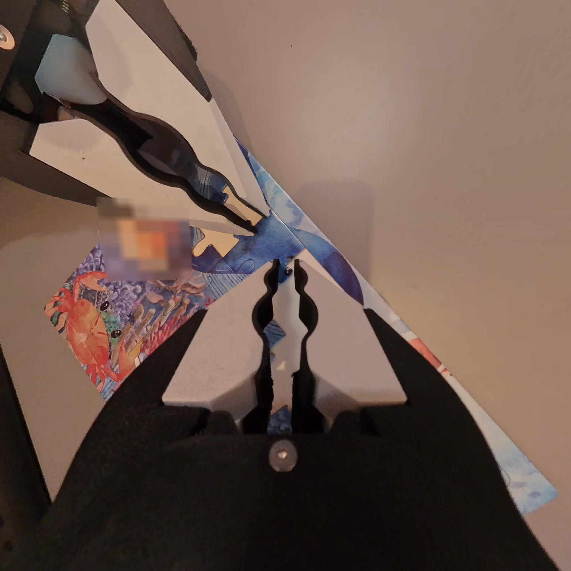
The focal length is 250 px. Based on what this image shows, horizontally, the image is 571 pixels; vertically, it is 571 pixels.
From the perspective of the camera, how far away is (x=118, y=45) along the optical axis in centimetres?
8.9

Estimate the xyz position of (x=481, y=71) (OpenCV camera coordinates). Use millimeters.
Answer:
(102, -111, 128)

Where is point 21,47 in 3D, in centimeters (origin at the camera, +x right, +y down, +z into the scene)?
(-8.8, -8.0, 8.2)

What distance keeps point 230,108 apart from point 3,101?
11.2cm

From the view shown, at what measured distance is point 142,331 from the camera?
0.619ft

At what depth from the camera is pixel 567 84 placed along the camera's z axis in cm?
11.9

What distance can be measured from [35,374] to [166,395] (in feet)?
0.828

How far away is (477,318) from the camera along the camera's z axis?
0.133 metres

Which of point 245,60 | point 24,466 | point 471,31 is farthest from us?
point 24,466

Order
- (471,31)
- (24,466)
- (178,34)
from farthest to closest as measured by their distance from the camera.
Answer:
(24,466) → (471,31) → (178,34)

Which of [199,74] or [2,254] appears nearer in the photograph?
[199,74]

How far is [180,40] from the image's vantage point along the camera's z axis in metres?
0.093

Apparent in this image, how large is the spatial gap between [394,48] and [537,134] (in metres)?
0.088

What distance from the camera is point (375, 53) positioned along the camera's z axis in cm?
14.1

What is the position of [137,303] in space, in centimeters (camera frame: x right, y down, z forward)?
(-11.3, 1.4, 18.9)

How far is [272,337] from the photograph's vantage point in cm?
16.3

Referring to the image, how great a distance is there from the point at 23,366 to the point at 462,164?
0.371 m

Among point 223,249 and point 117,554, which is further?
point 223,249

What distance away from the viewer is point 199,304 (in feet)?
0.575

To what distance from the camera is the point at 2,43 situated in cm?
7.8

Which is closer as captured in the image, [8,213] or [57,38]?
[57,38]

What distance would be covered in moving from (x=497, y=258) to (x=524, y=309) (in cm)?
2.9

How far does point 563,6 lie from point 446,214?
10.7 cm
